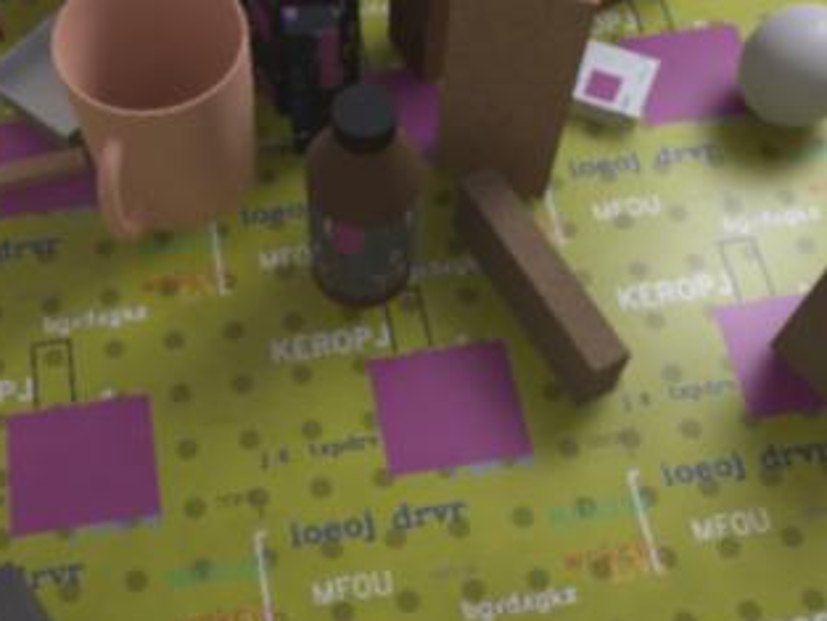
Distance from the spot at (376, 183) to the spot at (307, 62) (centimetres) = 10.4
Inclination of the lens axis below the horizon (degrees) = 61
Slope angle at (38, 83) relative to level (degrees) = 0
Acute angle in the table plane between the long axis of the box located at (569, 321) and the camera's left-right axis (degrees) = 60
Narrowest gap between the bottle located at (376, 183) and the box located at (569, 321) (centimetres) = 2.9
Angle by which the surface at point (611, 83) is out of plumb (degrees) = 90
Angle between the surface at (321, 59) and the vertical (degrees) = 0
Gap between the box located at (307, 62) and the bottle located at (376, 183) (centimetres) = 4.8
